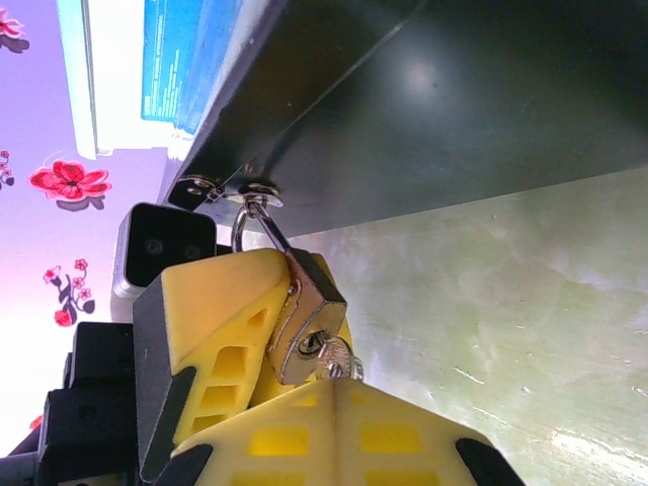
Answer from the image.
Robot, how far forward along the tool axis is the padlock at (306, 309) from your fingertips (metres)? 0.017 m
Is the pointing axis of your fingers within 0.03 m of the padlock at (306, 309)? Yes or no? yes
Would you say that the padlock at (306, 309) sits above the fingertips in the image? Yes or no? yes
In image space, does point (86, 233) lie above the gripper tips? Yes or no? yes
